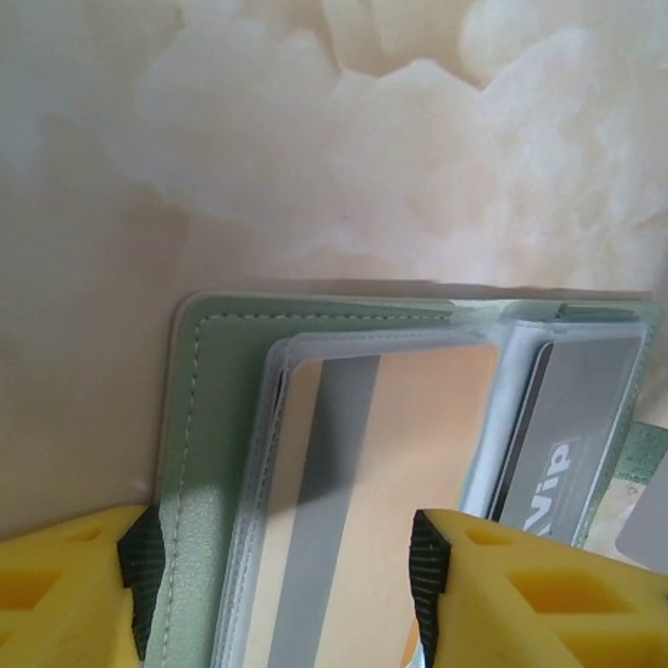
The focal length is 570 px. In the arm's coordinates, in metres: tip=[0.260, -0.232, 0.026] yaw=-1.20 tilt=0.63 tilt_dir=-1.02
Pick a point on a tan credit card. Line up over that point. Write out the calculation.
Tan credit card: at (379, 441)
Spot straight below the gripper: (275, 523)
Offset right in the image ≈ 0.024 m
Offset up in the image ≈ 0.008 m
Image right, in the arm's axes = (cos(yaw), sin(yaw)) = (cos(-1.20), sin(-1.20)) = (0.362, -0.932)
Image up, in the arm's axes = (-sin(yaw), cos(yaw)) = (0.932, 0.362)
Move = offset right · image right + offset up · image up = 0.024 · (0.362, -0.932) + 0.008 · (0.932, 0.362) = (0.016, -0.019) m
New position = tip + move = (0.260, -0.232) + (0.016, -0.019) = (0.276, -0.251) m
Length of the move = √(0.016² + (-0.019)²) = 0.025 m
Lined up before moving (within 0.02 m)? 0.025 ≥ 0.02, so no
